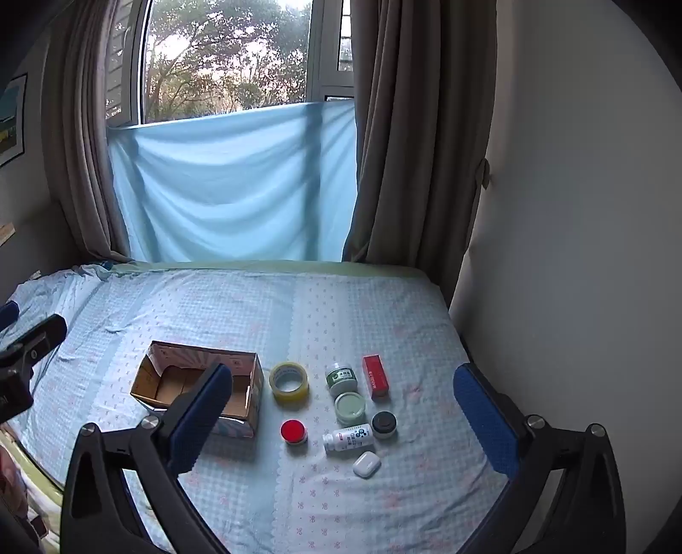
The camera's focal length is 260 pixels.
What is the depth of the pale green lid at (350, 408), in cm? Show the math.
Actual size ≈ 6.9 cm
Opposite edges: (334, 408), (365, 408)
Size in the image = 365 - 334 = 31 px
Depth = focal length × actual size / size in the image = 260 × 6.9 / 31 = 57.9 cm
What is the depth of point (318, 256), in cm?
128.8
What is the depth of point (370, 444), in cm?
51.0
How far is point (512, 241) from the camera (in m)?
0.696
